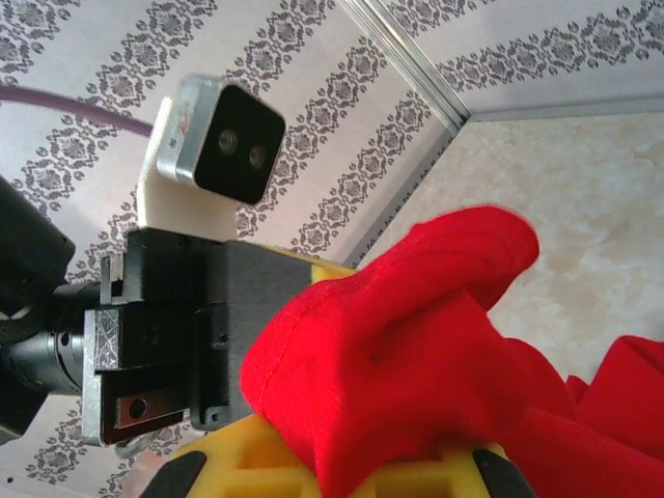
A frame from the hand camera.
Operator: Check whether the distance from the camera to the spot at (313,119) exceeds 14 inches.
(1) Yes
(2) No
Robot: 1
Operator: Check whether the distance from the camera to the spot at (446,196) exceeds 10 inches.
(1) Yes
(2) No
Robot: 1
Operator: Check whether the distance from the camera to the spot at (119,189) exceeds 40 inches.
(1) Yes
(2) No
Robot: 2
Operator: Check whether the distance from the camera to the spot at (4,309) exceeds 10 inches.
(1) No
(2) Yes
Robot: 1
